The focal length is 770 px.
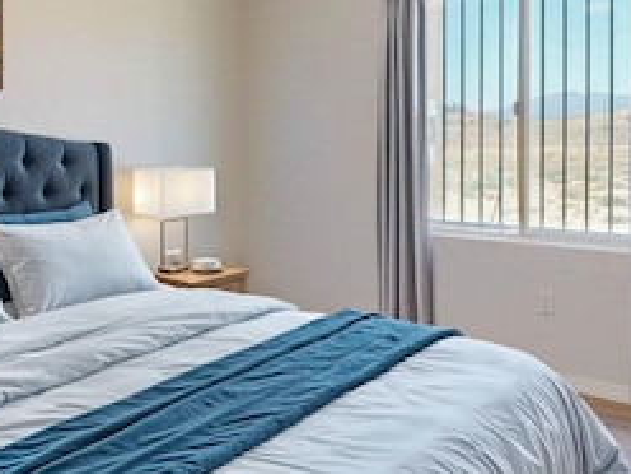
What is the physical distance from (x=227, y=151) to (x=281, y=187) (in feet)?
1.37

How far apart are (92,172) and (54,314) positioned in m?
1.25

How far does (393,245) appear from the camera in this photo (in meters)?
4.48

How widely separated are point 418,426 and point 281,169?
3.14 m

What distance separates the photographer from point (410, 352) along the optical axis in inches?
101

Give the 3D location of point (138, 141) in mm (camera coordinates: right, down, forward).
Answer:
(-1009, -551, 4304)

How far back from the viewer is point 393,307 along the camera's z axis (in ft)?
14.9

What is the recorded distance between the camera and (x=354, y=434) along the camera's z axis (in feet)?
6.37

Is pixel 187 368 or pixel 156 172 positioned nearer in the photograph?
pixel 187 368

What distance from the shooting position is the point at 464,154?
14.5 feet

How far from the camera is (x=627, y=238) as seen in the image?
3958 mm

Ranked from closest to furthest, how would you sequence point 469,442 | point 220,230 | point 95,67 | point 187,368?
point 469,442 < point 187,368 < point 95,67 < point 220,230

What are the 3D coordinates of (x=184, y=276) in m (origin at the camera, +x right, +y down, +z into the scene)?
(-0.71, 0.19, 4.17)

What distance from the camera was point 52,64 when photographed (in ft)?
12.3

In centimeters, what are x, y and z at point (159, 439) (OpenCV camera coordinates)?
(-37, 46, 185)

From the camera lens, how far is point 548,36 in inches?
159

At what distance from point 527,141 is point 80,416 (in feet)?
9.69

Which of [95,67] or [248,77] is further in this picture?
[248,77]

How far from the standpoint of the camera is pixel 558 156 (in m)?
4.11

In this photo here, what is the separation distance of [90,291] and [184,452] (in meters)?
1.59

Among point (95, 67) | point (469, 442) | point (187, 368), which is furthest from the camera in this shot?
point (95, 67)

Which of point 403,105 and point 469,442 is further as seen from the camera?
point 403,105

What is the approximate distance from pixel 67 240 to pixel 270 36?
2236 millimetres
